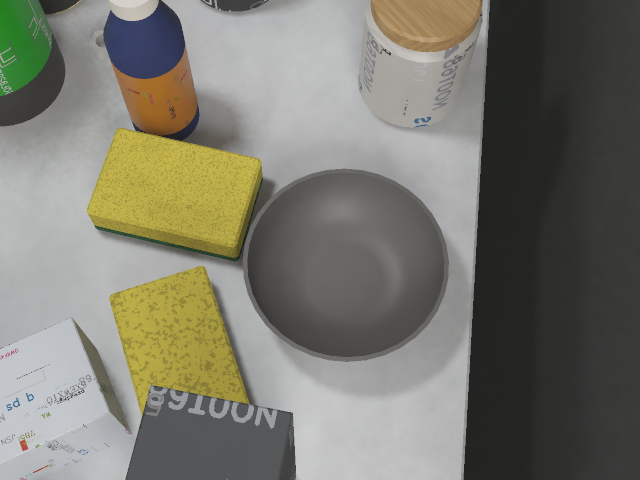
Seen from the camera, the bowl @ [345, 265] lies at a depth of 63cm.
The estimated depth of the sponge @ [176, 194] from the camera is 62cm.
From the look of it, the point at [354, 26] is 71cm from the camera.
The depth of the point at [24, 323] is 62cm.
The distance from the camera to the point at [117, 117] is 68cm.
